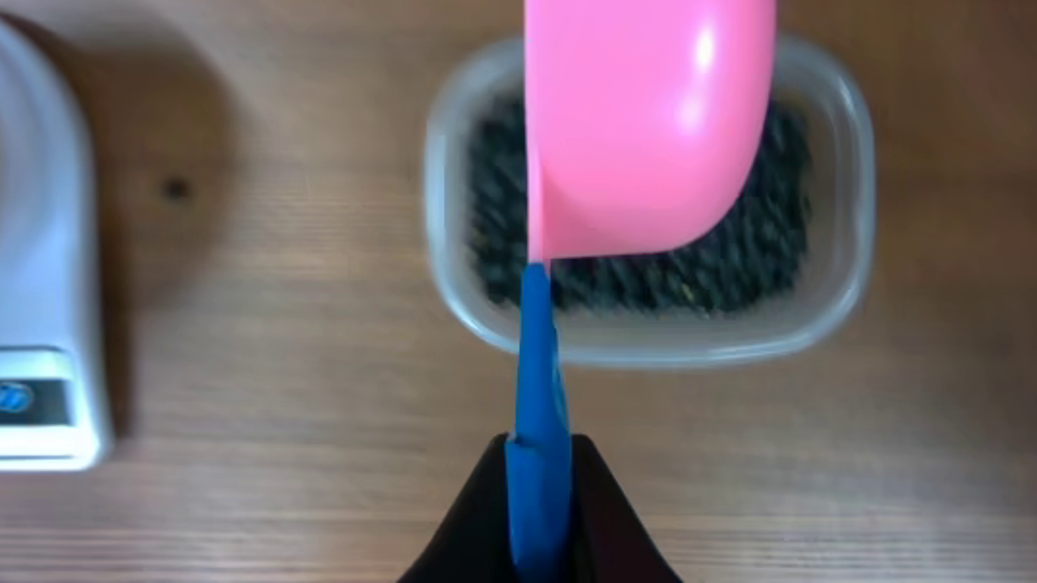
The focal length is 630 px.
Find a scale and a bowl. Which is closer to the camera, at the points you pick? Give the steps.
Scale: pixel (20, 412), depth ~ 28.7 cm
Bowl: pixel (620, 340), depth ~ 23.5 cm
Compare the depths: 23.5 < 28.7
Closer to the camera: bowl
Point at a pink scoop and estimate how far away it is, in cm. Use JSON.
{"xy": [651, 26], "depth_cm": 9.4}
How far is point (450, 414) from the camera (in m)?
0.305
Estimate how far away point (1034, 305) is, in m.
0.299
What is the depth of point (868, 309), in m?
0.300
